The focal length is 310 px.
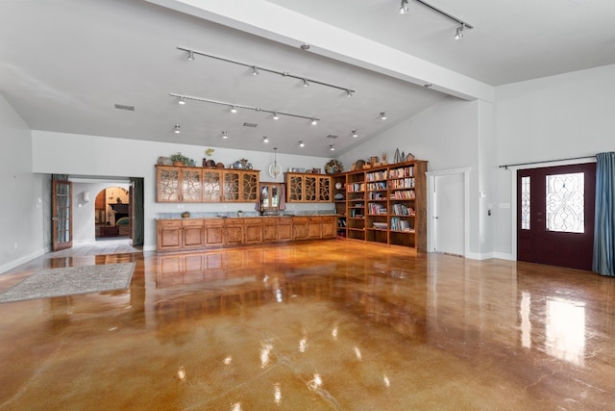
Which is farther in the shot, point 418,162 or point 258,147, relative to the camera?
point 258,147

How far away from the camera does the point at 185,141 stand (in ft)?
28.0

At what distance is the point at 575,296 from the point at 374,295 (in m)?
2.66

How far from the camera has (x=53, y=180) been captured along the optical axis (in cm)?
851

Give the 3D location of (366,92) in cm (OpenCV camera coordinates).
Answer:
(130, -247, 679)

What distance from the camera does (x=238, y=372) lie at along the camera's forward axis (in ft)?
7.40

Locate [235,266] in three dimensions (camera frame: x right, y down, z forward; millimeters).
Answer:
(-1429, 1208, 6164)

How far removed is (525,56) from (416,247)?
4.49 m

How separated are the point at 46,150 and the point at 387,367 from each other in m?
8.92

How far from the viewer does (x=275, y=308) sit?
3641 mm

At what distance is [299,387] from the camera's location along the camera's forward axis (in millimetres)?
2078

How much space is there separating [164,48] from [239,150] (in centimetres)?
480

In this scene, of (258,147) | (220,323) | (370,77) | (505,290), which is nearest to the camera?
(220,323)

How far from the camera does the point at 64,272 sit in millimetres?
5641

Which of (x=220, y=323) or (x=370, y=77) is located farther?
(x=370, y=77)

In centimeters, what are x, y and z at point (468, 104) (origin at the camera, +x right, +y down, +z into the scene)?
(360, -226, 691)

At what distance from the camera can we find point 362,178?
1020cm

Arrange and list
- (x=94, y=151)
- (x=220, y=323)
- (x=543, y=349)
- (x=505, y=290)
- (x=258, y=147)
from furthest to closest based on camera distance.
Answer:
(x=258, y=147)
(x=94, y=151)
(x=505, y=290)
(x=220, y=323)
(x=543, y=349)

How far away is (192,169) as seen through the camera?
8.48 m

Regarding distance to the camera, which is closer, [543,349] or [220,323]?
[543,349]

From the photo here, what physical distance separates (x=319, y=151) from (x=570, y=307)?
26.0 ft

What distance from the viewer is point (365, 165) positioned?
9445mm

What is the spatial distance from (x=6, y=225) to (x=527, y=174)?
1038cm
